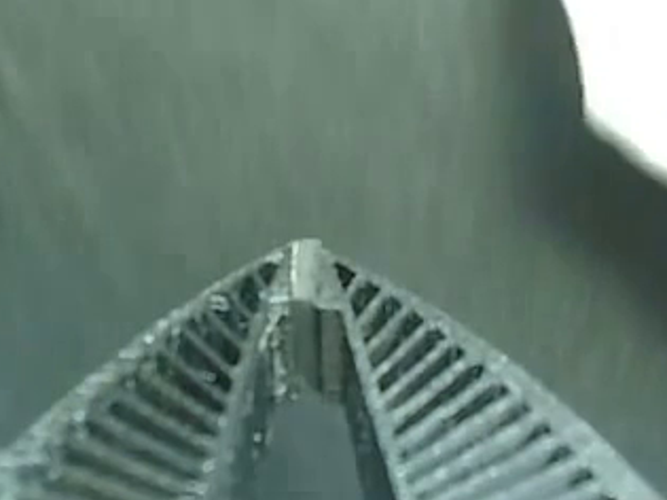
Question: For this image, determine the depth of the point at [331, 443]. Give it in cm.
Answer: Its depth is about 15.9 cm.

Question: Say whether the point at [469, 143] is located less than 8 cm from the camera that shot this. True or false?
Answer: false

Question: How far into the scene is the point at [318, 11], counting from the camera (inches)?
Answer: The depth is 6.5 in.

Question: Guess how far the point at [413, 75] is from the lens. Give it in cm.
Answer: Somewhere near 16.6 cm.

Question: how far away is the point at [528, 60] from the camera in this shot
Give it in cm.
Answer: 16.7 cm from the camera.

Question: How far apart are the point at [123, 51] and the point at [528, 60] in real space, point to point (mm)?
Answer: I get 70 mm.

